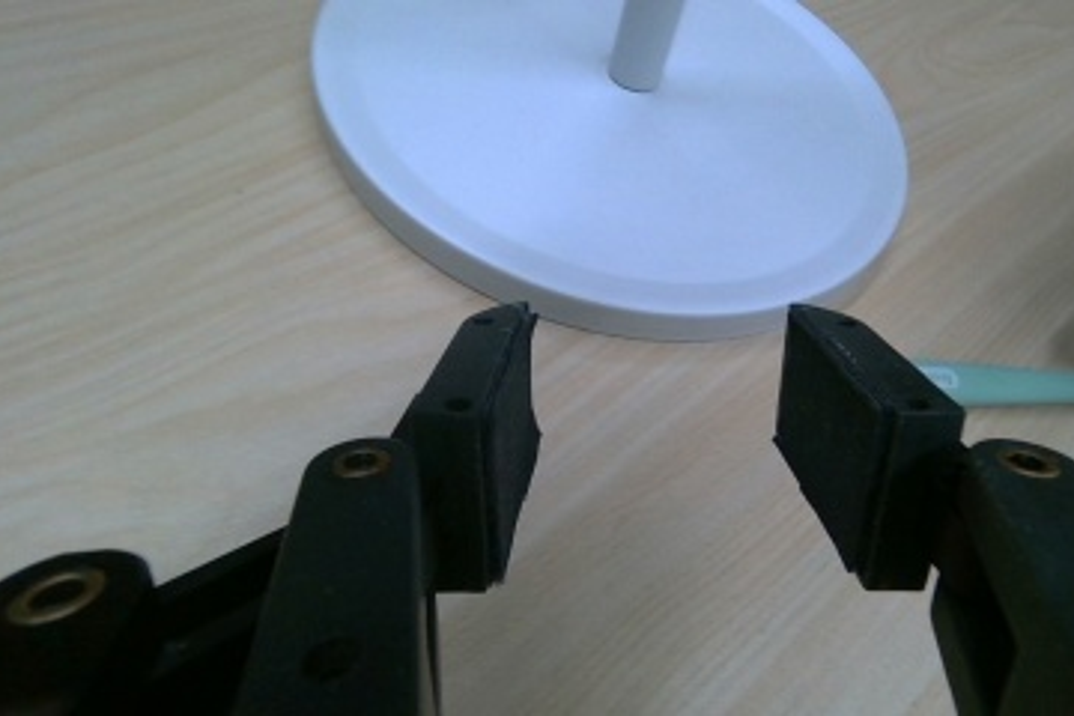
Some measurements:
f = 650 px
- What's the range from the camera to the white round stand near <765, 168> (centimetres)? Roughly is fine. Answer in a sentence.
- The white round stand near <765, 168> appears at a camera distance of 22 cm.
